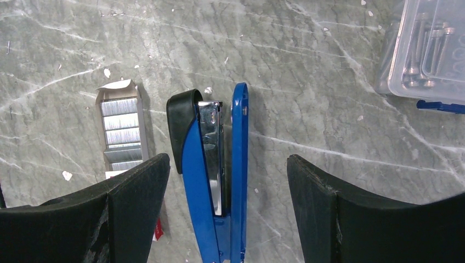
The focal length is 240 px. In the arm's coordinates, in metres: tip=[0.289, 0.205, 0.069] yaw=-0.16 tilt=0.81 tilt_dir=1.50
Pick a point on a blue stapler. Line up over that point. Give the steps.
Blue stapler: pixel (215, 188)
Going straight down, the gripper lands at: (232, 153)
Gap right in the picture ≈ -0.014 m
Gap up in the picture ≈ -0.031 m
Picture right, in the arm's axes = (cos(yaw), sin(yaw)) = (cos(-0.16), sin(-0.16)) = (0.987, -0.159)
Picture up, in the arm's axes = (-sin(yaw), cos(yaw)) = (0.159, 0.987)
Move = gap right · picture right + gap up · picture up = -0.014 · (0.987, -0.159) + (-0.031) · (0.159, 0.987) = (-0.019, -0.028) m
New position = tip + move = (0.289, 0.205) + (-0.019, -0.028) = (0.270, 0.177) m
Distance to move = √((-0.019)² + (-0.028)²) = 0.034 m
Lined up before moving (within 0.02 m)? 0.034 ≥ 0.02, so no
